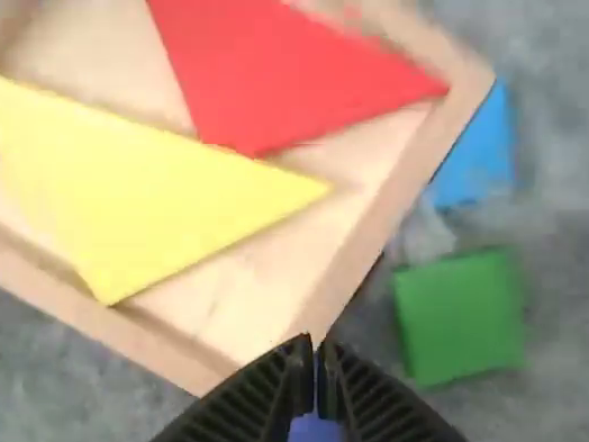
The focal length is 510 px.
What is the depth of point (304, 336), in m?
0.12
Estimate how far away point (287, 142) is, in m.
0.14
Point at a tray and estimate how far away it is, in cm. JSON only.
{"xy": [402, 208], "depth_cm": 14.5}
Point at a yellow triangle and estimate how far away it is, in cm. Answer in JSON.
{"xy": [130, 191], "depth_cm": 13.6}
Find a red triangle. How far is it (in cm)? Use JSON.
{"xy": [277, 73], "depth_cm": 13.5}
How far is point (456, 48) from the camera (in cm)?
14.2
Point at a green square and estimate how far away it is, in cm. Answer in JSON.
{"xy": [458, 315], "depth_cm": 15.2}
